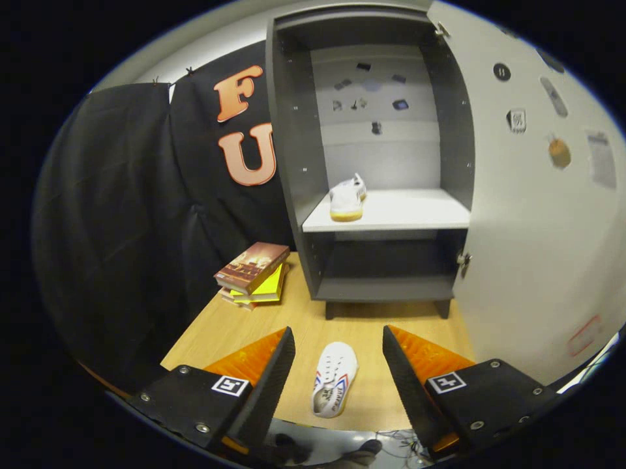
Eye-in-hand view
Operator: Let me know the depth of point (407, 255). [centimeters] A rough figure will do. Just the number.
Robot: 58
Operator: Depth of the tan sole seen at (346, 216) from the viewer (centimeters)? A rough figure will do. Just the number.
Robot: 40
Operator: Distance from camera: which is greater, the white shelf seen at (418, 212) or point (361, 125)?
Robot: point (361, 125)
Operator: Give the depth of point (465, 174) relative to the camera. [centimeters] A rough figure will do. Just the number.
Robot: 35
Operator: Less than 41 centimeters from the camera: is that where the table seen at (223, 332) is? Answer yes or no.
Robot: no
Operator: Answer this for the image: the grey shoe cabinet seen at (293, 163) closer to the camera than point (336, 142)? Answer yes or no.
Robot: yes
